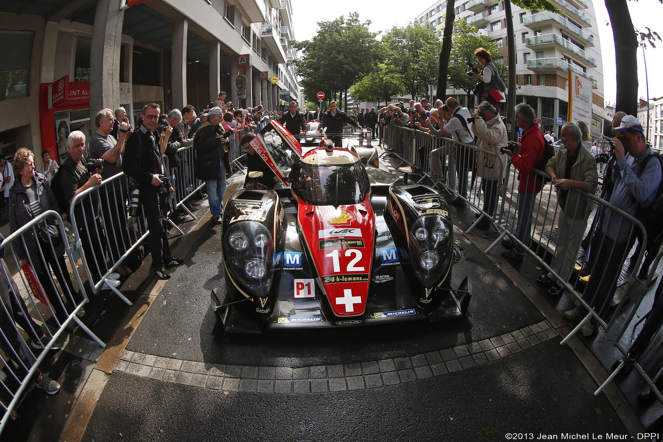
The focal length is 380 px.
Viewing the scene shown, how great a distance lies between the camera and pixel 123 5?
8367 mm

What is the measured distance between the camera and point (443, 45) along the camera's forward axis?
38.2 feet

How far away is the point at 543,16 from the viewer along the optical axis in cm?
4241

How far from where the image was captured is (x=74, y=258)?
11.2 feet

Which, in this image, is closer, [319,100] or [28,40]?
[28,40]

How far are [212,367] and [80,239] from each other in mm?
1855

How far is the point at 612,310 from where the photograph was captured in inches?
145

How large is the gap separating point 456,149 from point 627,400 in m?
4.72

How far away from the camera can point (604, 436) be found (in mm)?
2389

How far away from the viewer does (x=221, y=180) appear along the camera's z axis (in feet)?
20.8

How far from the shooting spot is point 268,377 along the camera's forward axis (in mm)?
2900

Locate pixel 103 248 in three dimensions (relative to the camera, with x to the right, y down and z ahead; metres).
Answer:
(-2.48, 0.30, 4.12)

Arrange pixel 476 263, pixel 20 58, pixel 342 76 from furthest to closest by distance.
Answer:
pixel 342 76 > pixel 20 58 > pixel 476 263

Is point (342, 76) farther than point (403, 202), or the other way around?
point (342, 76)

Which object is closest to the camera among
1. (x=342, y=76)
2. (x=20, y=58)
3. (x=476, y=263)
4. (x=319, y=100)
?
(x=476, y=263)

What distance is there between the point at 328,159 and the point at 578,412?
3.27m

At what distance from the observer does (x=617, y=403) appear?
2633 millimetres

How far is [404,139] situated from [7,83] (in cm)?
951

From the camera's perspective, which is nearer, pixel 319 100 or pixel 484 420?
pixel 484 420

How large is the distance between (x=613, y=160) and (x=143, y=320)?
17.9ft

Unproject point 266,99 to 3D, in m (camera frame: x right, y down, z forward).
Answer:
(-6.44, -11.97, 37.25)

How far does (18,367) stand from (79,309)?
0.75m

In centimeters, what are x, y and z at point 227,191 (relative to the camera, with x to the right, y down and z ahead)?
(-232, -66, 845)
